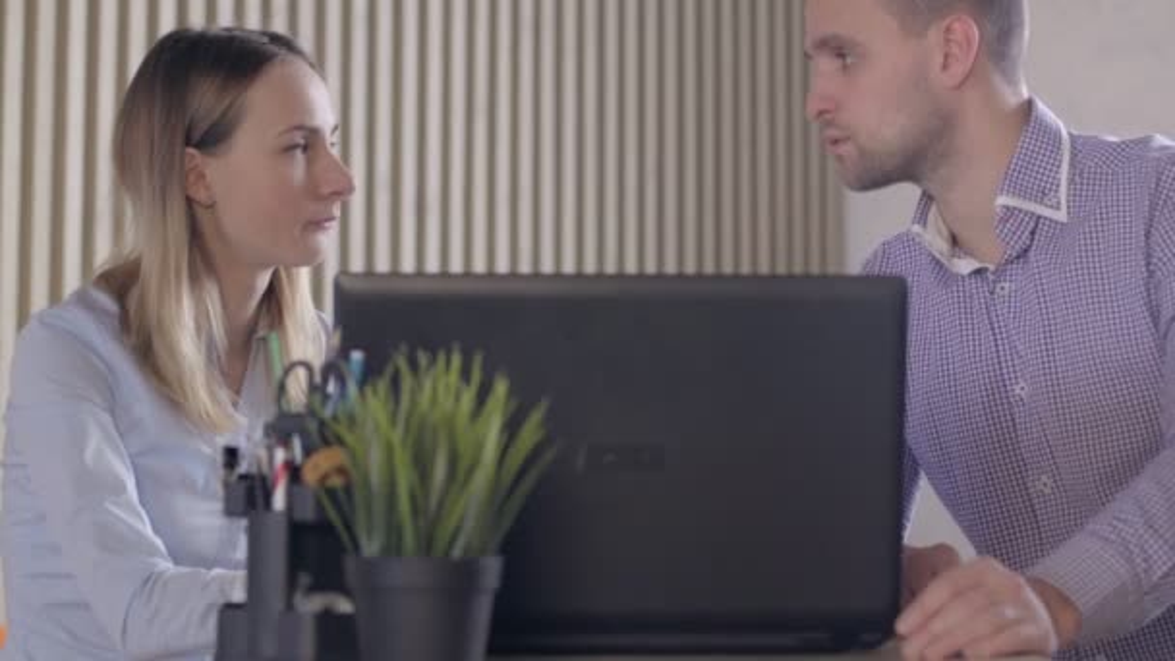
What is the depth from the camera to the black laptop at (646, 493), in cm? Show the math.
Edges: (344, 347), (905, 347)
Physical size across the view ≈ 37.5 cm
Size in pixels = 905 - 344 = 561 px
Focal length ≈ 3590 px
Distance from the camera = focal length × physical size / size in pixels = 3590 × 37.5 / 561 = 240.0 cm
